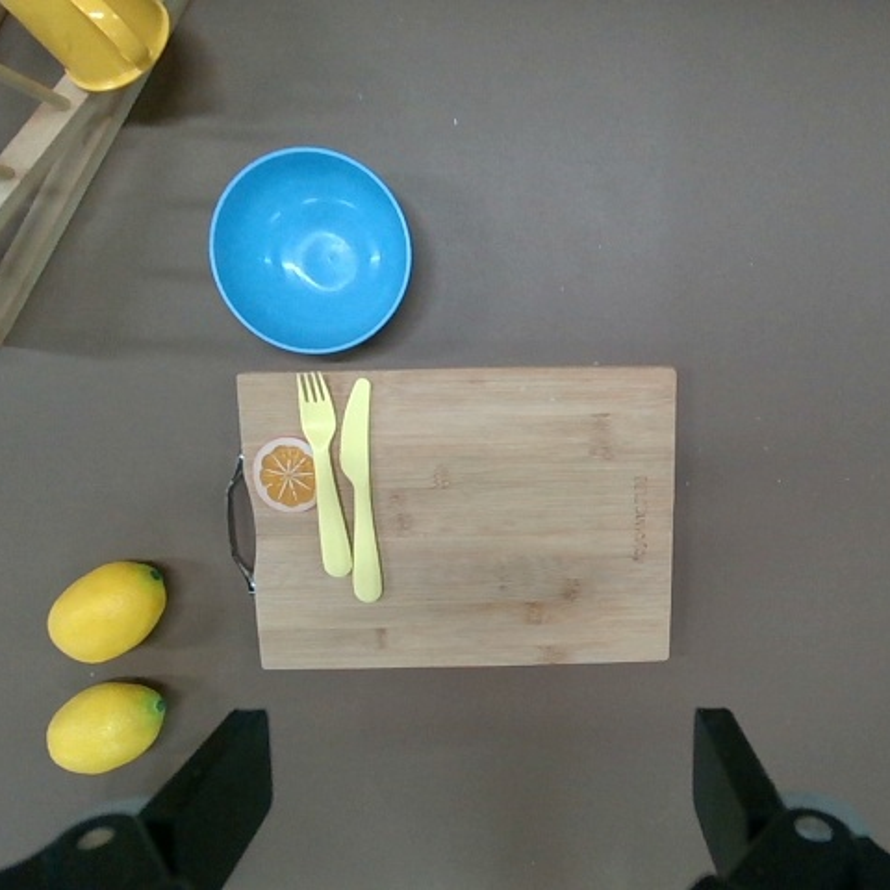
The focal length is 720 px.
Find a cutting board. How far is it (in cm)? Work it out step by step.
Location: (525, 481)
Endpoints: (255, 521), (672, 514)
Span in the image = sqrt((672 - 255)^2 + (521 - 514)^2) = 417 px
Physical span: about 32.2 cm
Depth = focal length * physical span / span in the image = 720 * 32.2 / 417 = 55.6 cm
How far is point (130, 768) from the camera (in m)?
0.599
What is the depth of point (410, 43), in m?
0.509
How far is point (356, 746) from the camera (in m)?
0.602
